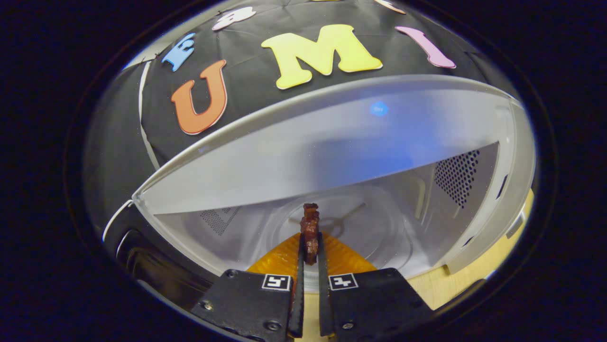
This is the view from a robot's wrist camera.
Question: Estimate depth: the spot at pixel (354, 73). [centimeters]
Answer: About 36.2 cm from the camera.

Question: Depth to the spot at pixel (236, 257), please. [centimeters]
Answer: 17.7 cm.

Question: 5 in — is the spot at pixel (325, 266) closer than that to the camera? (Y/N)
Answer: Y

